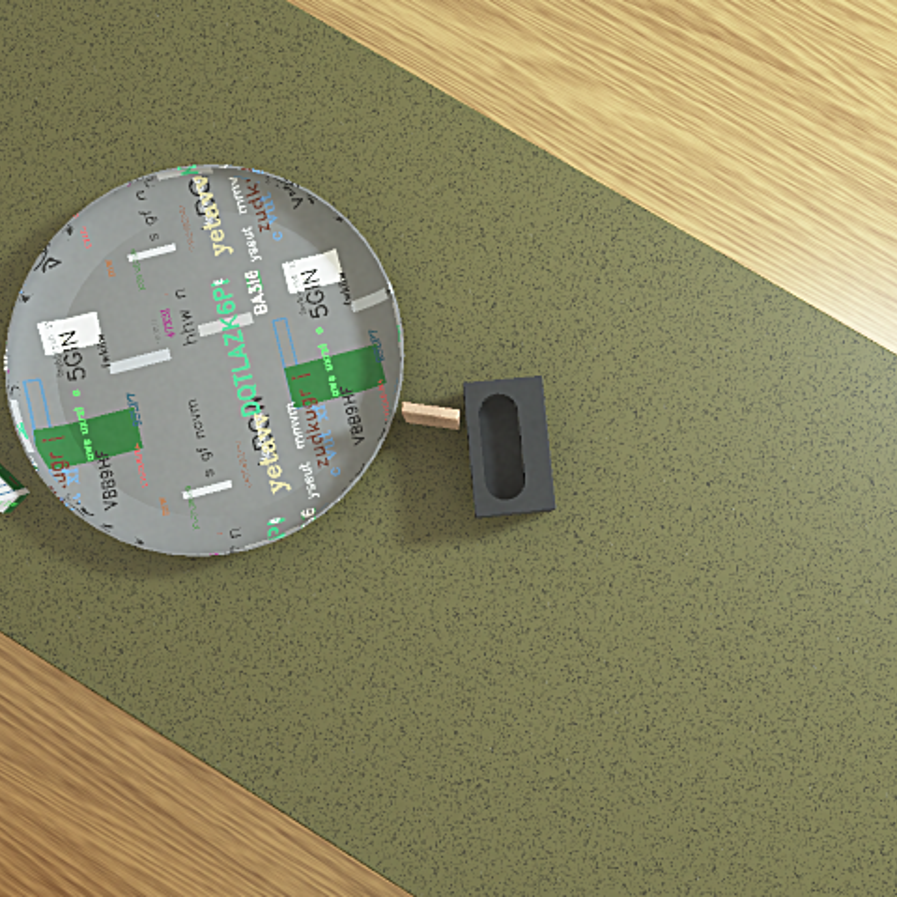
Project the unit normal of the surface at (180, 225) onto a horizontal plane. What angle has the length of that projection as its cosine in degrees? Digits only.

89

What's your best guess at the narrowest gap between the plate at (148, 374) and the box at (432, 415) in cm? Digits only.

0.6

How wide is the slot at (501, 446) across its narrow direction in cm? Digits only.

2.7

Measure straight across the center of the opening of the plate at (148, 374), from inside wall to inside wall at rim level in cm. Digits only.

27.5

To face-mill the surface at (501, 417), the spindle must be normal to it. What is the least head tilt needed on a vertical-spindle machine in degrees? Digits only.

0

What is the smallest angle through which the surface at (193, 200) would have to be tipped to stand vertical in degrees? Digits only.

68

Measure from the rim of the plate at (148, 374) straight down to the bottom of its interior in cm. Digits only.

2.0

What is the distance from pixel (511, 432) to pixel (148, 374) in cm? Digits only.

26.4

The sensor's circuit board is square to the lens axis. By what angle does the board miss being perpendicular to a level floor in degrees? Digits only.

83

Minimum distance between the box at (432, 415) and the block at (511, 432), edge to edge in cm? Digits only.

0.4

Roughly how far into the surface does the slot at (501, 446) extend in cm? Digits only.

1.4

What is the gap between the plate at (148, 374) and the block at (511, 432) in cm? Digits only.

4.2

